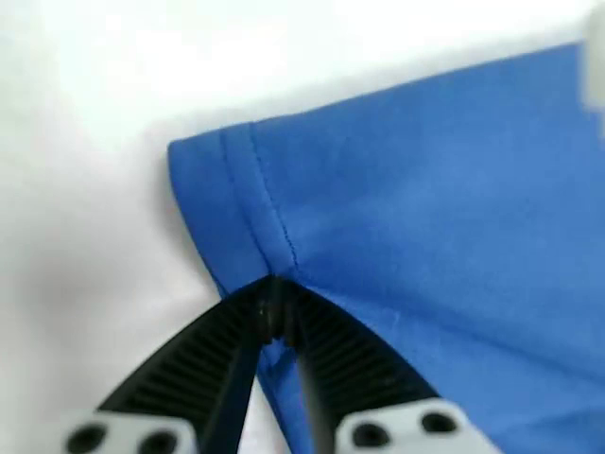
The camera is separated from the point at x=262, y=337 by 117 millimetres.
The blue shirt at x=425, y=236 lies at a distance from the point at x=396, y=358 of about 49 millimetres.
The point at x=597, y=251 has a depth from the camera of 136 millimetres.
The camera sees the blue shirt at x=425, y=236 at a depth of 133 millimetres.
